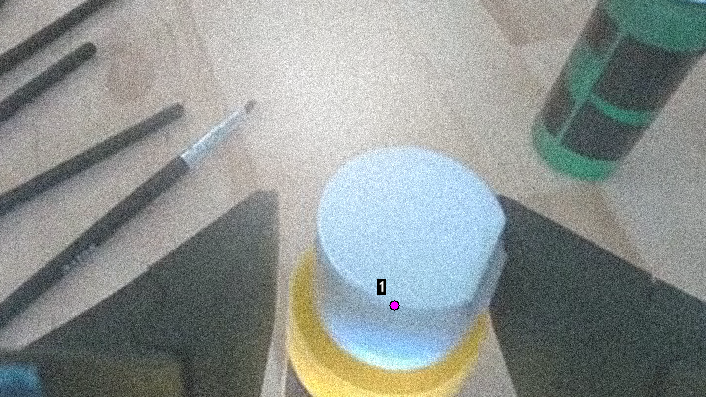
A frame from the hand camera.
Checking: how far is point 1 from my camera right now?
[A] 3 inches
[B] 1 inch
[A] 3 inches

